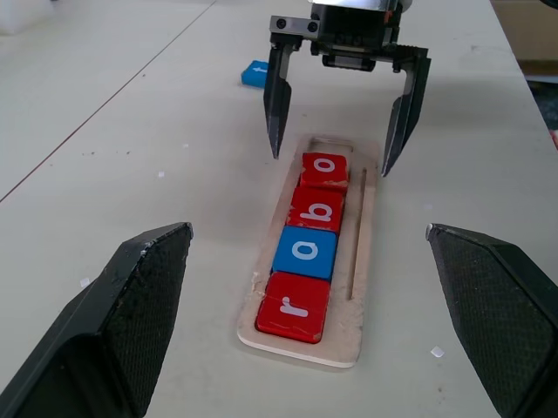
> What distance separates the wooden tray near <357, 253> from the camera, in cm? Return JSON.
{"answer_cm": 19}
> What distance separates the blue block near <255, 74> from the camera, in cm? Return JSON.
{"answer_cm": 33}
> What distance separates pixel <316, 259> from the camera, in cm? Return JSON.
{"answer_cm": 19}
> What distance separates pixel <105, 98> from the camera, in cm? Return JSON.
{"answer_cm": 32}
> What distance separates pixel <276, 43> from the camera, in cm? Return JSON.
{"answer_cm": 21}
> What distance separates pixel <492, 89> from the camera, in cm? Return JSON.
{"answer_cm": 32}
